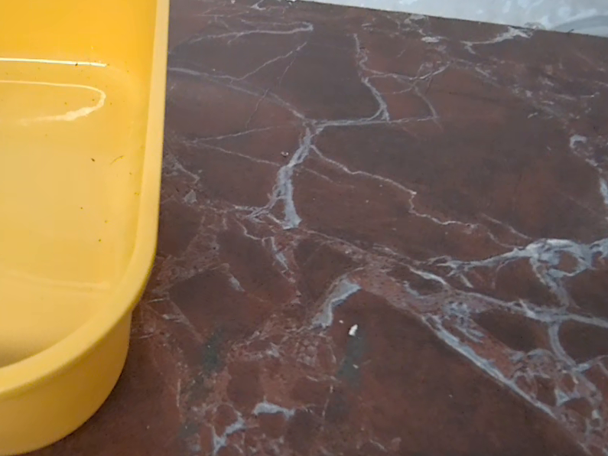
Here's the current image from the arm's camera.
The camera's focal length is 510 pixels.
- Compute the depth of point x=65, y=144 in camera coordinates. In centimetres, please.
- 24.6 cm.
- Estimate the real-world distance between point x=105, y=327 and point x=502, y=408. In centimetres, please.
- Close to 15.6 cm.
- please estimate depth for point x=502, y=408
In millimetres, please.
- The camera is 211 mm from point x=502, y=408.
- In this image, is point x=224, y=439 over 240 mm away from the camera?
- no
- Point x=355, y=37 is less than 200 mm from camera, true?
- no
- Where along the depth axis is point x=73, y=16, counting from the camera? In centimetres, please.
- About 27.1 cm.
